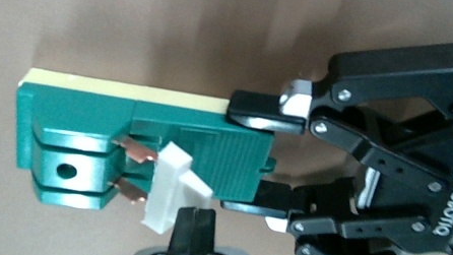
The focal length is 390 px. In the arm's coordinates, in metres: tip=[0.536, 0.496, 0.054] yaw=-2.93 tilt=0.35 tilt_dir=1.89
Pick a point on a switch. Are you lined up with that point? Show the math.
Switch: at (76, 141)
Spot straight below the gripper: (196, 183)
Error right in the picture ≈ -0.047 m
Error up in the picture ≈ 0.039 m
Picture right, in the arm's axes = (cos(yaw), sin(yaw)) = (cos(-2.93), sin(-2.93)) = (-0.978, -0.210)
Picture up, in the arm's axes = (-sin(yaw), cos(yaw)) = (0.210, -0.978)
Move = error right × picture right + error up × picture up = -0.047 × (-0.978, -0.210) + 0.039 × (0.210, -0.978) = (0.054, -0.028) m
Goal = tip + move = (0.536, 0.496) + (0.054, -0.028) = (0.590, 0.468) m
Length of the move = √(0.054² + (-0.028)²) = 0.061 m
Lined up (within 0.02 m)? 0.061 ≥ 0.02, so no
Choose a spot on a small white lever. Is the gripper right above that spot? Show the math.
Small white lever: at (167, 187)
Spot straight below the gripper: (196, 183)
Error right in the picture ≈ -0.010 m
Error up in the picture ≈ 0.023 m
Picture right, in the arm's axes = (cos(yaw), sin(yaw)) = (cos(-2.93), sin(-2.93)) = (-0.978, -0.210)
Picture up, in the arm's axes = (-sin(yaw), cos(yaw)) = (0.210, -0.978)
Move = error right × picture right + error up × picture up = -0.010 × (-0.978, -0.210) + 0.023 × (0.210, -0.978) = (0.015, -0.020) m
Goal = tip + move = (0.536, 0.496) + (0.015, -0.020) = (0.551, 0.476) m
Length of the move = √(0.015² + (-0.020)²) = 0.025 m
Lined up (within 0.02 m)? 0.025 ≥ 0.02, so no
